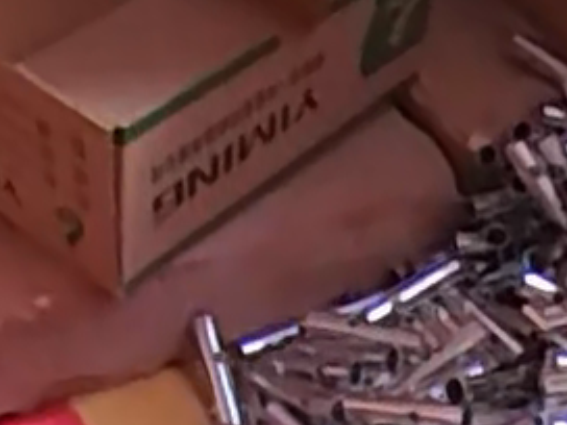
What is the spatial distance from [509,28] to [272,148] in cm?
13.4

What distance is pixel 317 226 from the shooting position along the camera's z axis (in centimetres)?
52.8

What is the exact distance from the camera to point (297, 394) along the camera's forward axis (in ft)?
1.615

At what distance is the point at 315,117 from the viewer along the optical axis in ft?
1.713

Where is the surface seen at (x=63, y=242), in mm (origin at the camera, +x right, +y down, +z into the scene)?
(-77, 11, 475)

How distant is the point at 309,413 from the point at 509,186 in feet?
0.402

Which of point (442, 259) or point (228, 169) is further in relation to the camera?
point (442, 259)

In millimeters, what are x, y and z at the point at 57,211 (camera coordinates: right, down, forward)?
(-78, 0, 466)

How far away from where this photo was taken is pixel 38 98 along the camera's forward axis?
44.1cm

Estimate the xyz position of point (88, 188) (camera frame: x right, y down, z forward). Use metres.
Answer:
(-0.065, -0.008, 0.449)

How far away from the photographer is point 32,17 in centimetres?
56.3

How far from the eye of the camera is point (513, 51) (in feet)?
1.911

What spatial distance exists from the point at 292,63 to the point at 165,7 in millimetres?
142

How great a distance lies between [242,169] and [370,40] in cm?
7.5

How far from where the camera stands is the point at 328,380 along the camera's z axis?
0.494 m

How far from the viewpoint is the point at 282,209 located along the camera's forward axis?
520 millimetres

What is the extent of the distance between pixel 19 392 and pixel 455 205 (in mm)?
183

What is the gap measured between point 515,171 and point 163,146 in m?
0.151

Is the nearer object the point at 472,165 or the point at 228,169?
the point at 228,169

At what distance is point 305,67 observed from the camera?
49.3 centimetres
